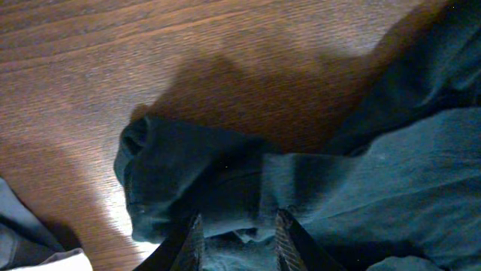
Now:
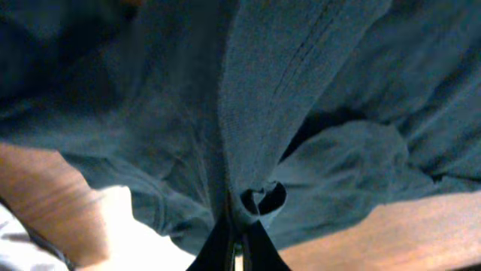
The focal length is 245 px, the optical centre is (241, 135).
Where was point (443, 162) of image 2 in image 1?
out of view
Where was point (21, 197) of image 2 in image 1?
[97, 249]
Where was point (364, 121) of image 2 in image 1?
[422, 258]
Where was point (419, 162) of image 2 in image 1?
out of view
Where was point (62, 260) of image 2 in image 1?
out of view
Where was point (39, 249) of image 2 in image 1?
out of view
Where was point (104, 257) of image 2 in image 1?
out of view
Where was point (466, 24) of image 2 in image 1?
out of view
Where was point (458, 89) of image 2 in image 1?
out of view
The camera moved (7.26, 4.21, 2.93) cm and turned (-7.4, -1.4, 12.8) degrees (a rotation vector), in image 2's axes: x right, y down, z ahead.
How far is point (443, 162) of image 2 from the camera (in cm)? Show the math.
Same point in image 1: out of view, so can't triangulate
Depth ≈ 18.3 cm
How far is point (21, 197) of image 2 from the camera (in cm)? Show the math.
Same point in image 1: (97, 249)
Lens distortion: small
With the camera's turn undone = (97, 249) rotated by (7.4, 1.4, -12.8) degrees = (136, 237)
Disparity in x = 136 - 21 = 115 px
Pixels from centre = 136 - 241 = -105 px
Depth = (focal length × move right - pixels from centre × move ahead) / disparity = (245 × 7.26 - (-105) × 2.93) / 115 = (1778.7 - (-307.65)) / 115 = 2086.35 / 115 = 18.1 cm
